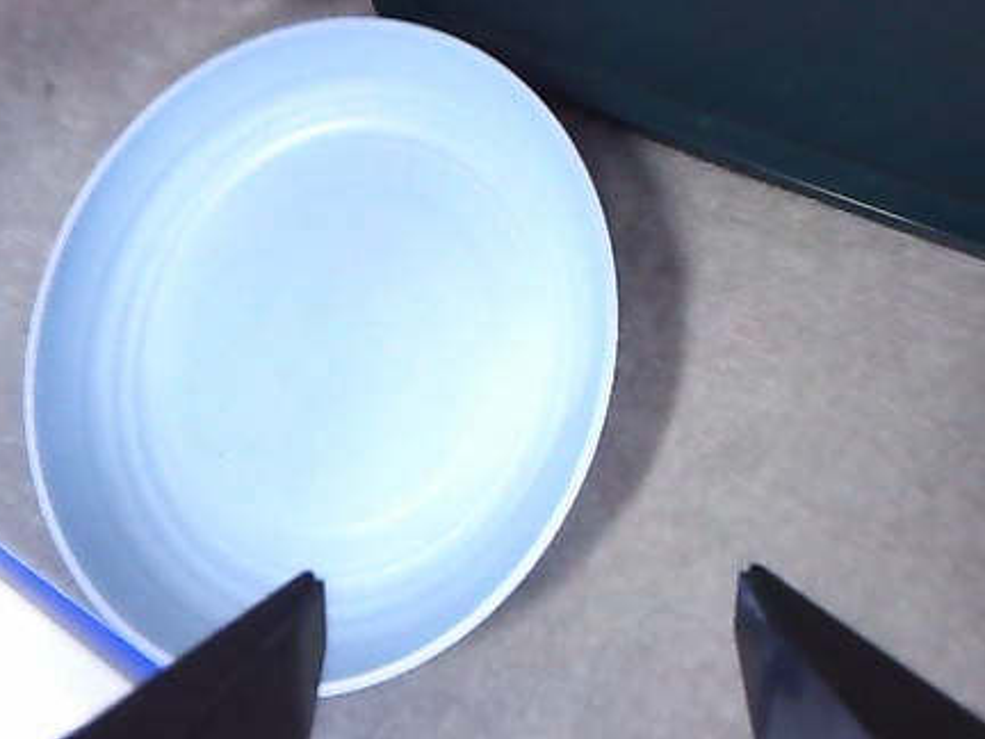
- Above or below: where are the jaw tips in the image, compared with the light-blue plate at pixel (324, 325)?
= below
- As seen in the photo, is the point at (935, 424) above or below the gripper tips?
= above
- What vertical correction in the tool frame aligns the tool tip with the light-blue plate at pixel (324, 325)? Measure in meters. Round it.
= 0.04 down
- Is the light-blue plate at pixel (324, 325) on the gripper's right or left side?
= left
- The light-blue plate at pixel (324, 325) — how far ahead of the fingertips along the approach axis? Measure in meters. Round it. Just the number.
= 0.20
